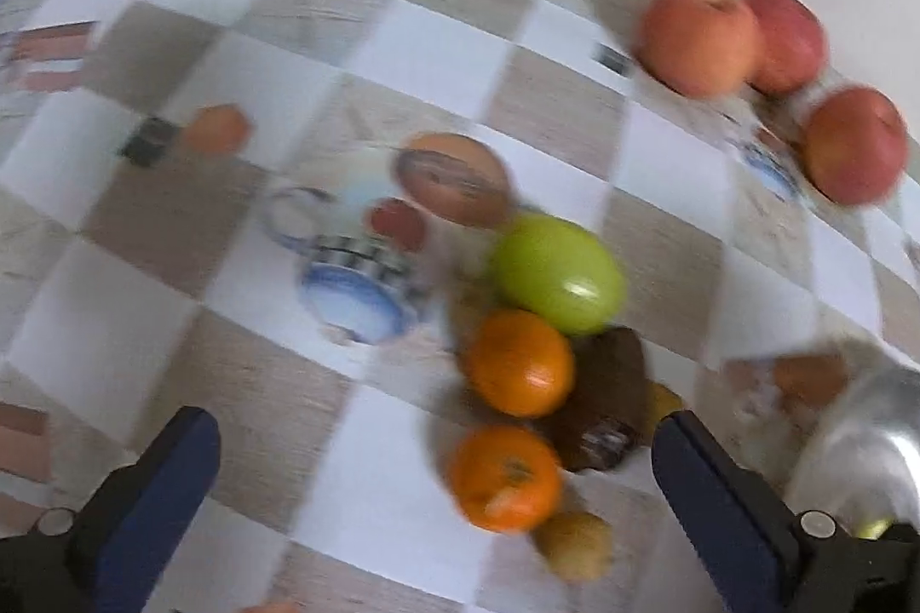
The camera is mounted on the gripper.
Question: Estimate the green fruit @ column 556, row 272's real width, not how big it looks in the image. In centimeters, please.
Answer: 3.4 centimeters

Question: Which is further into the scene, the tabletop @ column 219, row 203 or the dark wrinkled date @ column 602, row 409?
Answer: The tabletop

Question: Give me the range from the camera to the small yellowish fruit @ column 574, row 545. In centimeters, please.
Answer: 14.8 centimeters

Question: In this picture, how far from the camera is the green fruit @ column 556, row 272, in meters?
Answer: 0.168 meters

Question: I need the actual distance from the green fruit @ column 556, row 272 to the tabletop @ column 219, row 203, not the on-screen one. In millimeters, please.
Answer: 128 millimeters

